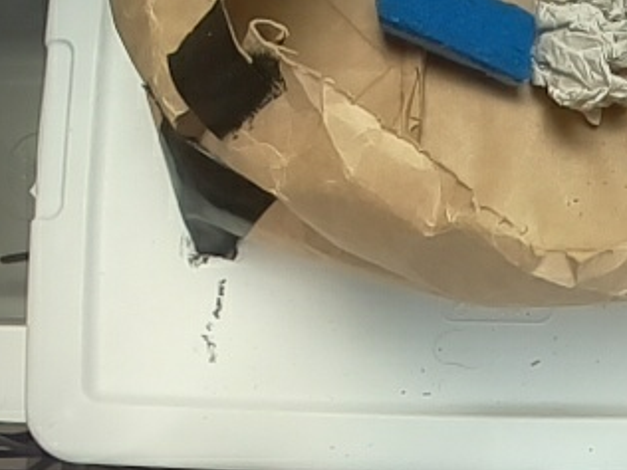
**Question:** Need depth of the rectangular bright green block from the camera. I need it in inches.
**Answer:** The camera can't see the rectangular bright green block from here.

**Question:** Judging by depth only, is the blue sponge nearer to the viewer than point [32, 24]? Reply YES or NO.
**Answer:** YES

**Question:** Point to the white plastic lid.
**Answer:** [497, 373]

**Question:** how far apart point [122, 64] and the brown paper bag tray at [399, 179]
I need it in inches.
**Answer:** Straight line: 7.9 inches.

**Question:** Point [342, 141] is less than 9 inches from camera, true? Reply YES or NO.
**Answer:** YES

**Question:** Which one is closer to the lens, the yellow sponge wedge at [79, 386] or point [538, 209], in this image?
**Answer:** I don't see any yellow sponge wedge in this image.

